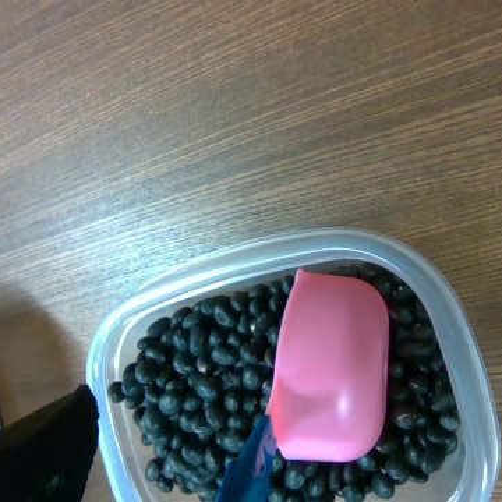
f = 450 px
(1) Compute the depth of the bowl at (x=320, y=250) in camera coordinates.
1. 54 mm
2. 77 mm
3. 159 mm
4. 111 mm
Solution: 3. 159 mm
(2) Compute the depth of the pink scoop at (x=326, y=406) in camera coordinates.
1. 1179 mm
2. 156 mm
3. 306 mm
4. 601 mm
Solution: 2. 156 mm
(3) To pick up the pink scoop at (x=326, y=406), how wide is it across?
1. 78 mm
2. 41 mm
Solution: 2. 41 mm
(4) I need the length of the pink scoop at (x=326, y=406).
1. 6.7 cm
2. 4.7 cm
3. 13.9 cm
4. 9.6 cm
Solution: 1. 6.7 cm
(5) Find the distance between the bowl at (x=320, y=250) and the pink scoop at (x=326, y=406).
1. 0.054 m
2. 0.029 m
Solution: 1. 0.054 m
